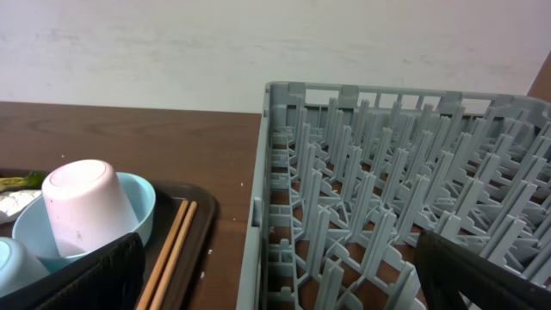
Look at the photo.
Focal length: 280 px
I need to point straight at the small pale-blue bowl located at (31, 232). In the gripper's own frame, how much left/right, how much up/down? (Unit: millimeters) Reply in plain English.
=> The in-plane displacement from the gripper axis to the small pale-blue bowl located at (31, 232) amounts to 222 millimeters to the left and 100 millimeters down.
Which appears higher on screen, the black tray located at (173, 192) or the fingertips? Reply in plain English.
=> In the photo, the black tray located at (173, 192) appears higher than the fingertips.
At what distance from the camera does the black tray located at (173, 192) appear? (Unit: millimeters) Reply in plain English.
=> The black tray sits about 367 millimeters away.
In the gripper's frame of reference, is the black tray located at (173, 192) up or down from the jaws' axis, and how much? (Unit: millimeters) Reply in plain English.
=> For the arm to point straight at the black tray located at (173, 192), its up/down shift in the tool frame is 128 millimeters down.
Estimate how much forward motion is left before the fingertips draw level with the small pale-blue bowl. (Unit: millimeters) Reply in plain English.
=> Still 127 millimeters.
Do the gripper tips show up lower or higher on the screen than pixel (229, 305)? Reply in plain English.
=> In the picture, the gripper tips appear higher than pixel (229, 305).
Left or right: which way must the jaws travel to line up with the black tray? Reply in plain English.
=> I'd say left.
